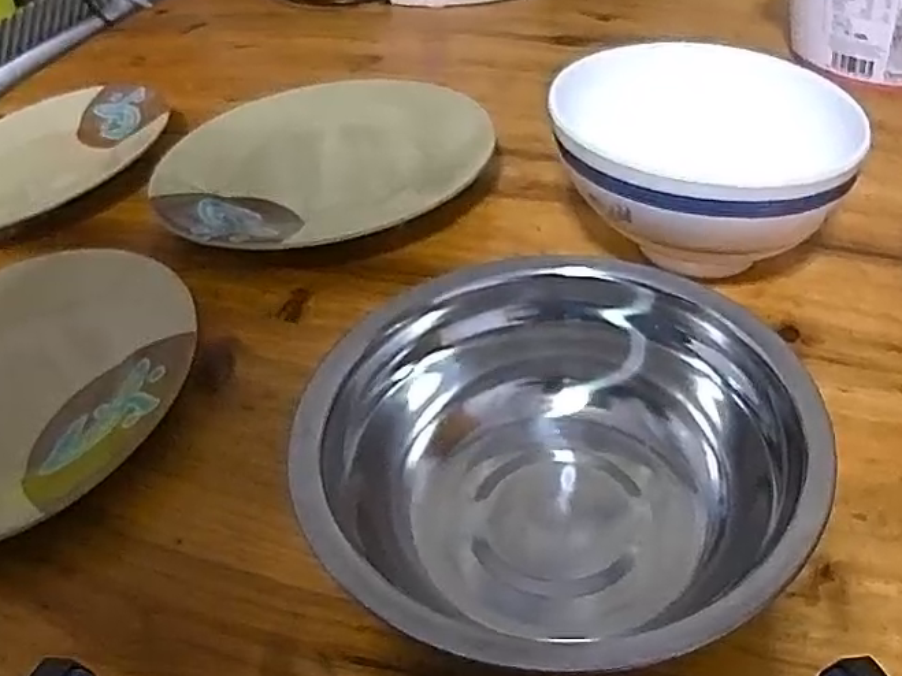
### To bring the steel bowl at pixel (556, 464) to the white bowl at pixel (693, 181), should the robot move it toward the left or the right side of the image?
right

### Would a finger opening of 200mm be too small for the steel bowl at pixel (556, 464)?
Nope

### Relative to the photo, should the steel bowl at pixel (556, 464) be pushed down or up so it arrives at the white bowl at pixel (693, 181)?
up

